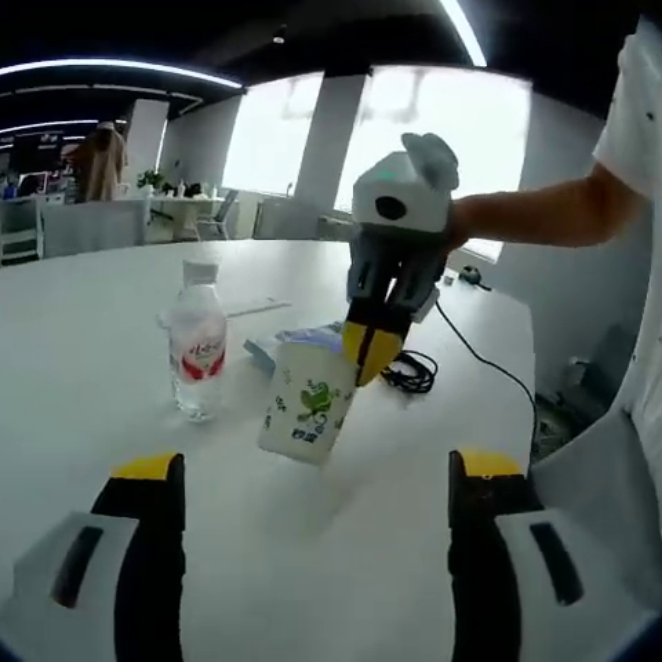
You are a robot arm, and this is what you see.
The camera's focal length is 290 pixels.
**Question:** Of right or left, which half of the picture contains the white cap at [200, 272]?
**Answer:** Left.

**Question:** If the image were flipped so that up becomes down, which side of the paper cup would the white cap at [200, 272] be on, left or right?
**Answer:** Left.

